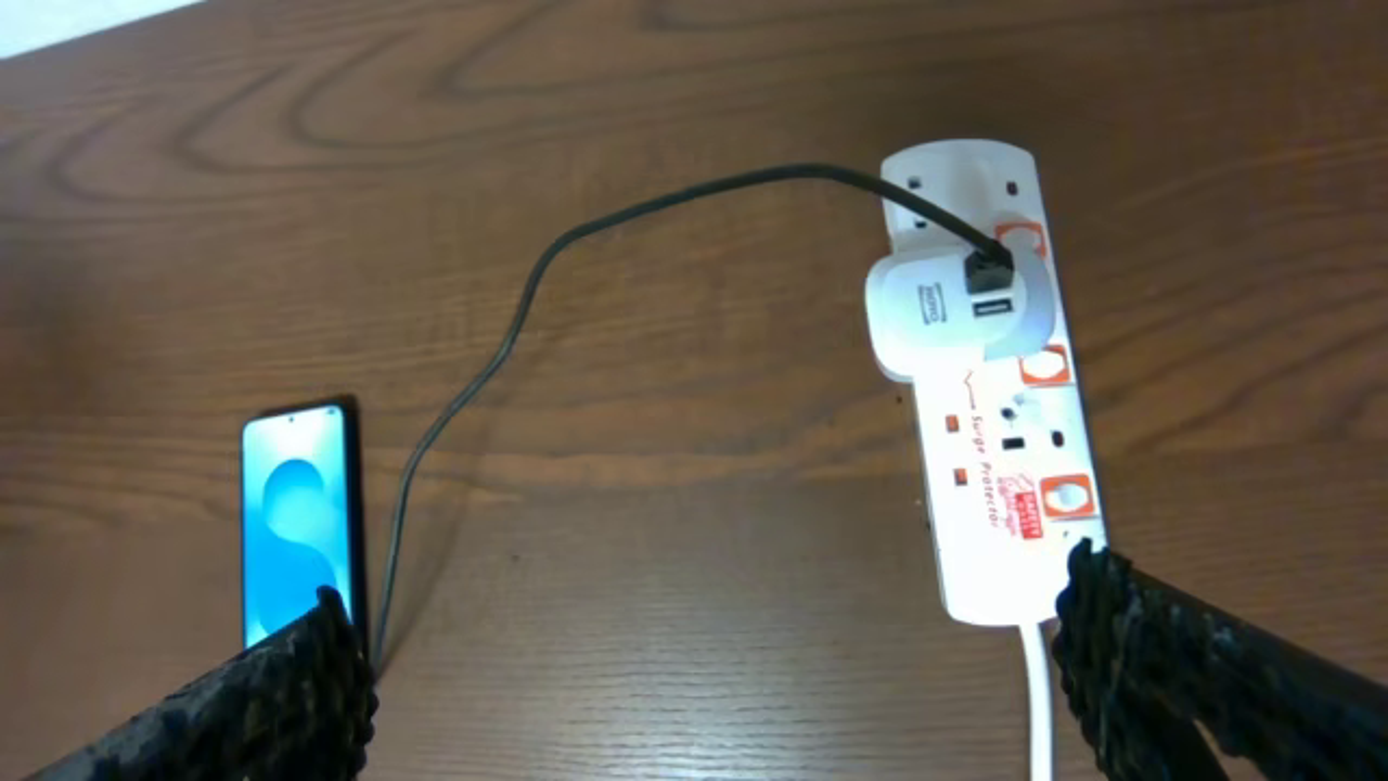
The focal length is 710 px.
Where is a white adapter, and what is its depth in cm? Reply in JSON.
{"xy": [970, 339], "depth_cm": 26.5}
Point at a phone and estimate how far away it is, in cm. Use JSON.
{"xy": [300, 443], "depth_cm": 39.4}
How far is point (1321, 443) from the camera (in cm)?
28.2
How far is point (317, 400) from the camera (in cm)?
40.5
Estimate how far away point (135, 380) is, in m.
0.443
